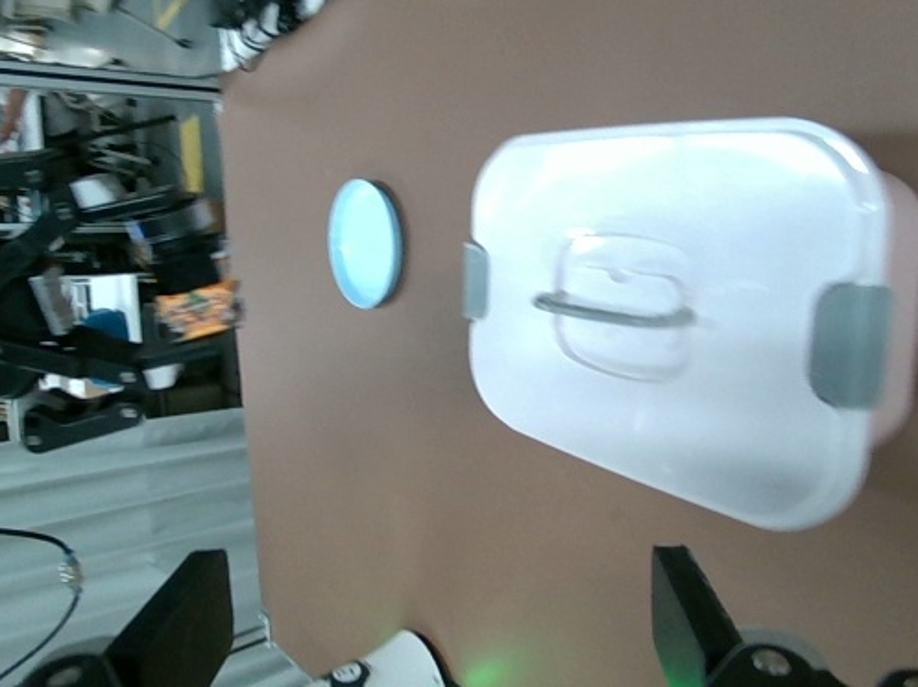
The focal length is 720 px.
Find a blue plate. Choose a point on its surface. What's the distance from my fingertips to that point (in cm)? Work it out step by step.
Where the fingertips would meet: pixel (441, 560), depth ≈ 16.4 cm
Blue plate: pixel (362, 222), depth ≈ 104.0 cm
Forward = object depth − fingertip depth = 104.0 − 16.4 = 87.6 cm
Right of the fingertips ≈ -17.1 cm
Down from the fingertips ≈ -17.3 cm
Distance = √(forward² + right² + down²) = √(87.6² + (-17.1)² + (-17.3)²) = 90.9 cm
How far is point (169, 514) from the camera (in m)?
2.384
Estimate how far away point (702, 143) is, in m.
0.428
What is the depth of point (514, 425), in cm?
57.7
